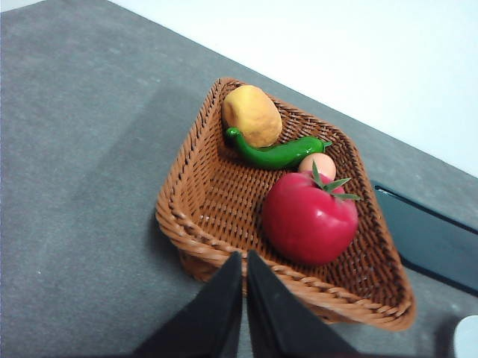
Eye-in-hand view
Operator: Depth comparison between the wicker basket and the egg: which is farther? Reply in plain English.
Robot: Ranking the wicker basket and the egg by depth, the farther comes out as the egg.
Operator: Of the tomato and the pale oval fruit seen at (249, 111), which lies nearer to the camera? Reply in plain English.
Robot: For the tomato versus the pale oval fruit seen at (249, 111), closer to the camera is the tomato.
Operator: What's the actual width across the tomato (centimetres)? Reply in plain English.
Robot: The span of the tomato from edge to edge is 7.5 centimetres.
